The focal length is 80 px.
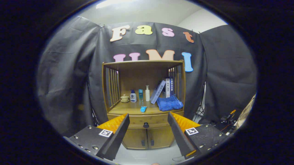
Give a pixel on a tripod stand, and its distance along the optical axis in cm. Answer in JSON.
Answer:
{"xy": [200, 107], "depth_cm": 110.9}

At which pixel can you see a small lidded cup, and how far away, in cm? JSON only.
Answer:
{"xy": [124, 98], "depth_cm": 68.6}

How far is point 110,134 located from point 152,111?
17.78 inches

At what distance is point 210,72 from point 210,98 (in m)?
0.499

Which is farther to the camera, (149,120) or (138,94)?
(138,94)

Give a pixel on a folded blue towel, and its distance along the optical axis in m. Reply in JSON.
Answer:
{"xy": [169, 103], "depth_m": 0.500}

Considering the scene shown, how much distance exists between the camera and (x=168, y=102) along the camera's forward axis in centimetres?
52.0

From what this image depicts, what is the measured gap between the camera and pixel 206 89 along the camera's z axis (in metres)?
0.964

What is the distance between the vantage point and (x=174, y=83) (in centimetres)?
64.2

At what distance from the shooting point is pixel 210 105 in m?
0.914

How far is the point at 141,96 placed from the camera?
2.388 ft

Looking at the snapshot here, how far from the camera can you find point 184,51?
877 millimetres

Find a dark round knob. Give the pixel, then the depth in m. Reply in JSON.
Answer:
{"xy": [145, 125], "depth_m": 0.420}

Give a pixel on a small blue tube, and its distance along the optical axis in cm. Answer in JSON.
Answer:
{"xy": [143, 109], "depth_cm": 47.7}

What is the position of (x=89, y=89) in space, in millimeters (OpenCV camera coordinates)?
(-662, 56, 650)

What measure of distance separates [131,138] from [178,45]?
1.374 m

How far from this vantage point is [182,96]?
18.98 inches

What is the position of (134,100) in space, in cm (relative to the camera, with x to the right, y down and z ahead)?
(-14.1, 16.6, 70.5)

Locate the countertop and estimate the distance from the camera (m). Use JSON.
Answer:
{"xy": [128, 109], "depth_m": 0.529}

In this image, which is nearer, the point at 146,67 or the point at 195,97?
the point at 146,67

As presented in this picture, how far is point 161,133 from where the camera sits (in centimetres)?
46.9

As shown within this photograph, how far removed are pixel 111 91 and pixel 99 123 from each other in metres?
0.644

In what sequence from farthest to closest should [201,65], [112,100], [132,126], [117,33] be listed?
[201,65] → [117,33] → [112,100] → [132,126]
